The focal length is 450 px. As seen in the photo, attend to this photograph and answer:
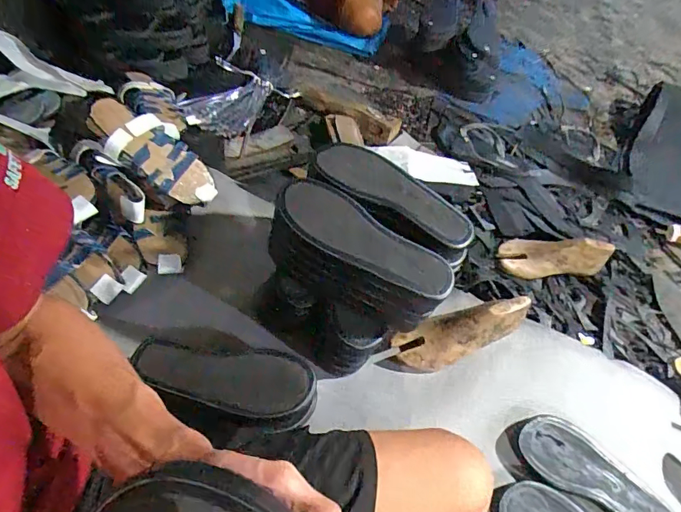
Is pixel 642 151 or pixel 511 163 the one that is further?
pixel 642 151

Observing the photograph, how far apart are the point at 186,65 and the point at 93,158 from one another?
42.6 centimetres

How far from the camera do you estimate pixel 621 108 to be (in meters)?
1.33

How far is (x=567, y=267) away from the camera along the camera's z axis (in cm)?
82.9

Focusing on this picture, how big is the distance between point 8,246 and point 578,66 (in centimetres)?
160.0

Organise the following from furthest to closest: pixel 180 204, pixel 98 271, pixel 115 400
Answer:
pixel 180 204
pixel 98 271
pixel 115 400

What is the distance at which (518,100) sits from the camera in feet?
4.40

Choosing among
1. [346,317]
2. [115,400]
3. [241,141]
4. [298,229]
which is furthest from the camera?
[241,141]

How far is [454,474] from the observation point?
0.46m

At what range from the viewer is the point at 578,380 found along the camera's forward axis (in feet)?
2.33

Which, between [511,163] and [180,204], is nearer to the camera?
[180,204]

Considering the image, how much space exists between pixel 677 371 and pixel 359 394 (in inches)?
23.03

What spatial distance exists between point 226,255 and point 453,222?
1.245 ft

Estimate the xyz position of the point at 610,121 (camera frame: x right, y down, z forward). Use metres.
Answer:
(0.793, -0.396, 1.310)

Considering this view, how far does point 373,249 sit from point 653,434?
21.00 inches

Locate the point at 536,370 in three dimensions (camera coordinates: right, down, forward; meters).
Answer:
(0.311, 0.182, 0.706)

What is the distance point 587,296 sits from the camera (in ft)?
2.80

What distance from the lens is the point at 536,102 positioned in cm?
135.6

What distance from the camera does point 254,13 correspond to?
1196mm

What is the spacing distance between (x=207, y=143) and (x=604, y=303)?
82.0cm

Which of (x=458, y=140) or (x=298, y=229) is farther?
(x=458, y=140)

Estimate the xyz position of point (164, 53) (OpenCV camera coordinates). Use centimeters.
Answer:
(-39.5, -45.1, 99.6)

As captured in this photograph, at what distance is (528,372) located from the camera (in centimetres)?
69.9
